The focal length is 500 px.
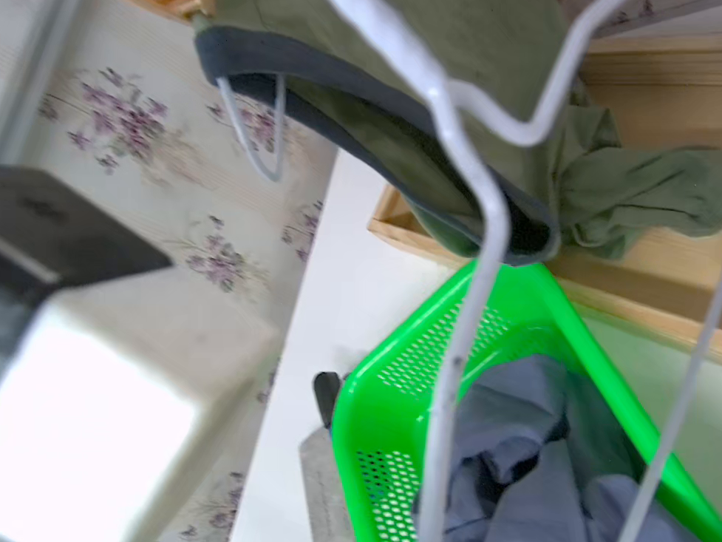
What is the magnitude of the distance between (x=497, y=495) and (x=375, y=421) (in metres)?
0.175

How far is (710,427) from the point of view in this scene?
1.150 ft

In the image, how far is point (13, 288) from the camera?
6.4 centimetres

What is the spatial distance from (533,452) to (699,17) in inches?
17.06

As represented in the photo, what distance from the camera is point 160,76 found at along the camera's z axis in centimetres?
70.7

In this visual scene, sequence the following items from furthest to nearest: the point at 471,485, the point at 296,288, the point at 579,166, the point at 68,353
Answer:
the point at 296,288, the point at 579,166, the point at 471,485, the point at 68,353

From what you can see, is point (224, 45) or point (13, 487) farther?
point (224, 45)

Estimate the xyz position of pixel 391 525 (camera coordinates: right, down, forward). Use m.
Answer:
(0.030, 0.222, 0.444)

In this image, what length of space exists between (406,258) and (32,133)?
0.451 metres

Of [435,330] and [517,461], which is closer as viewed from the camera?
[517,461]

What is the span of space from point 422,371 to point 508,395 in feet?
0.437

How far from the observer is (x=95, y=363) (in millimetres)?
65

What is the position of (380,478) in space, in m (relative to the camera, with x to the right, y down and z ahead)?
(0.021, 0.192, 0.475)

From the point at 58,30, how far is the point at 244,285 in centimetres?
35.9

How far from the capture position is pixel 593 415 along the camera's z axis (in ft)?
1.164

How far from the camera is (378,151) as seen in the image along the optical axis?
1.045 ft

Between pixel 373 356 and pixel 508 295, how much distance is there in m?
0.142

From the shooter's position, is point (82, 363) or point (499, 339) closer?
point (82, 363)

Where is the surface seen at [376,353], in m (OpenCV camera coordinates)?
(0.018, 0.078, 0.488)

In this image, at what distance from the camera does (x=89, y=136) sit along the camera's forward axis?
0.656 metres

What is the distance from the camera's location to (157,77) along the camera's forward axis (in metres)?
0.706

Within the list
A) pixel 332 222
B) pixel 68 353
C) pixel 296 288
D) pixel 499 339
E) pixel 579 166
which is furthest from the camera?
pixel 296 288

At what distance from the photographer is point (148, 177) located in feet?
2.297
